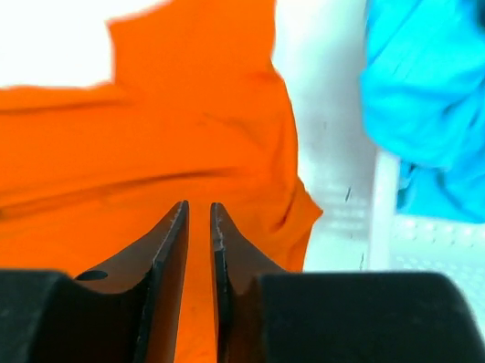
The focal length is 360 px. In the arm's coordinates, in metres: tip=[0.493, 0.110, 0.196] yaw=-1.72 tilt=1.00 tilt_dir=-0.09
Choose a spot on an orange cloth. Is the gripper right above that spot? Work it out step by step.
Orange cloth: pixel (42, 177)
Going straight down, the gripper lands at: (224, 211)
Gap right in the picture ≈ -0.169 m
Gap up in the picture ≈ 0.030 m
Picture right, in the arm's axes = (cos(yaw), sin(yaw)) = (cos(-1.72), sin(-1.72)) = (-0.149, -0.989)
Picture up, in the arm's axes = (-sin(yaw), cos(yaw)) = (0.989, -0.149)
Move = gap right × picture right + gap up × picture up = -0.169 × (-0.149, -0.989) + 0.030 × (0.989, -0.149) = (0.055, 0.163) m
New position = tip + move = (0.493, 0.110) + (0.055, 0.163) = (0.548, 0.273) m
Distance to move = √(0.055² + 0.163²) = 0.172 m
Lined up (within 0.02 m)? 0.172 ≥ 0.02, so no
